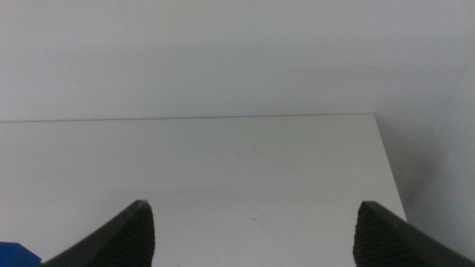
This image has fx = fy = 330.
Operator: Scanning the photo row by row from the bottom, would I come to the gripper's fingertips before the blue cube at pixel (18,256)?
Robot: no
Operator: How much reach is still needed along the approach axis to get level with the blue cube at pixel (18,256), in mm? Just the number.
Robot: 214
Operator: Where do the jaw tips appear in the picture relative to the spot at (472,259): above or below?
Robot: above
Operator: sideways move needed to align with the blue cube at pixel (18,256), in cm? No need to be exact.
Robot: 26 left
